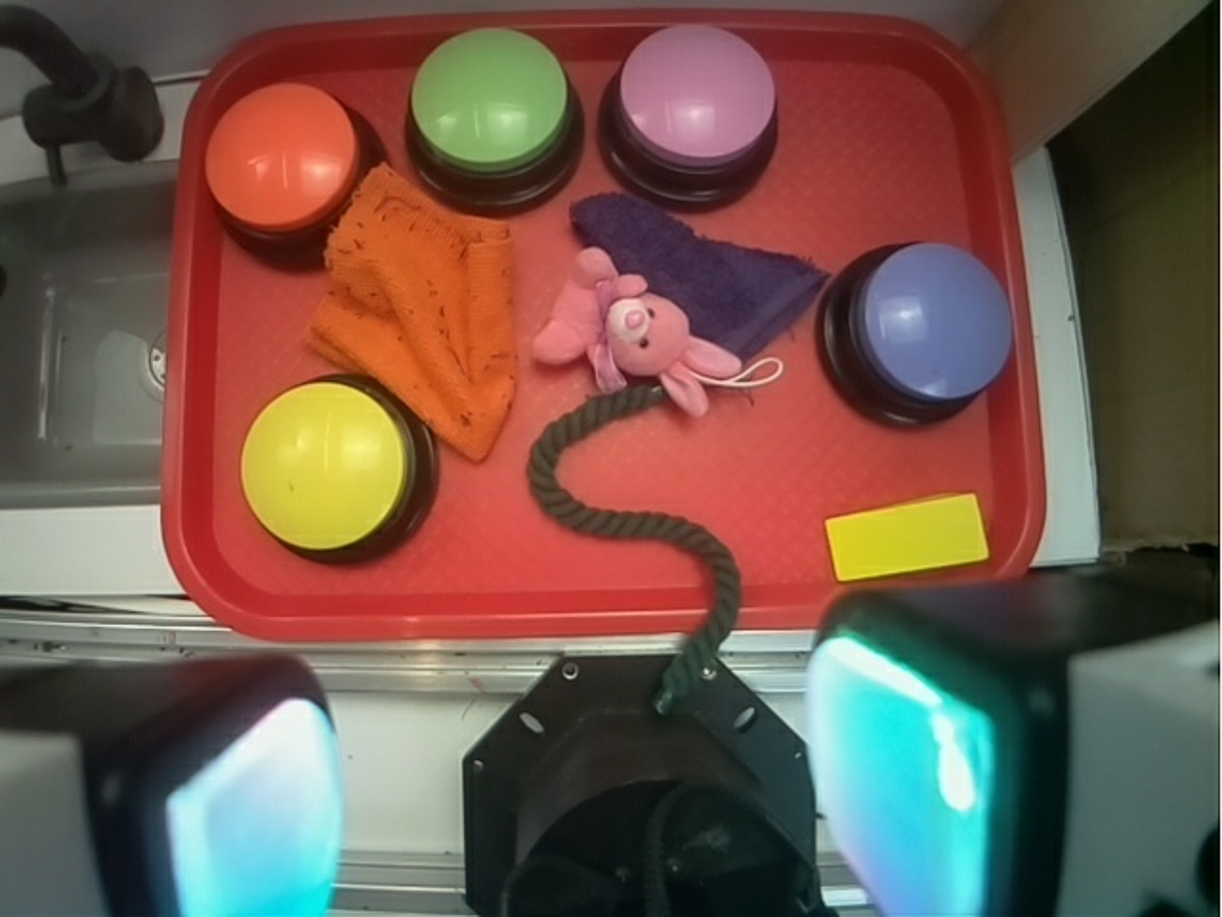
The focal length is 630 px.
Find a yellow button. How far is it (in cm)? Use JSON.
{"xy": [327, 465], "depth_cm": 25.9}
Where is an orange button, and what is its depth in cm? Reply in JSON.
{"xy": [285, 161], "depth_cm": 27.1}
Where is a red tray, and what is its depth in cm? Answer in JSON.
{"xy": [575, 583], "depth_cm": 29.4}
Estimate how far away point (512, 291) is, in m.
0.277
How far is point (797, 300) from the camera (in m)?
0.293
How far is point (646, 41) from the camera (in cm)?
28.6
